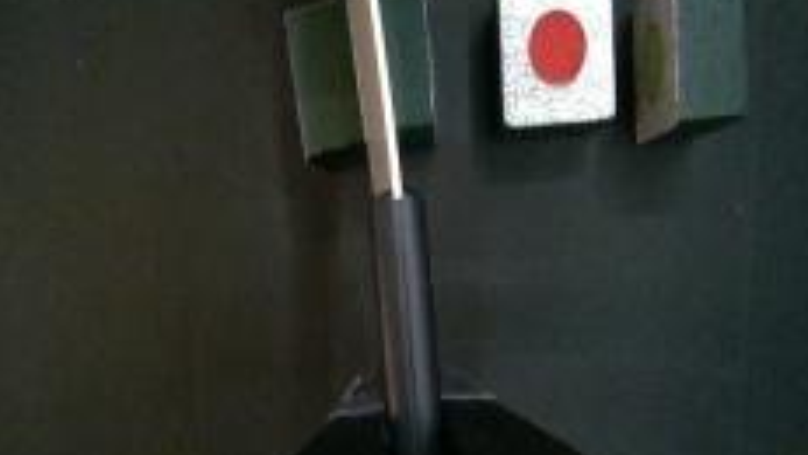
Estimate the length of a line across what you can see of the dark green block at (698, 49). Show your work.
Real size ≈ 3.3 cm
Edges: (634, 52), (742, 48)
Size in the image = sqrt((742 - 634)^2 + (52 - 48)^2) = 108 px
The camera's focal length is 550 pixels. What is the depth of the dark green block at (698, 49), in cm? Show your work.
Depth = focal length * real size / size in the image = 550 * 3.3 / 108 = 16.8 cm
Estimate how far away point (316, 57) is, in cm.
16.8
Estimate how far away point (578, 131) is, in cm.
18.4
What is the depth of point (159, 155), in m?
0.205
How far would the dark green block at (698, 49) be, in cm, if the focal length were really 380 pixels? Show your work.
Depth = focal length * real size / size in the image = 380 * 3.3 / 108 = 11.6 cm
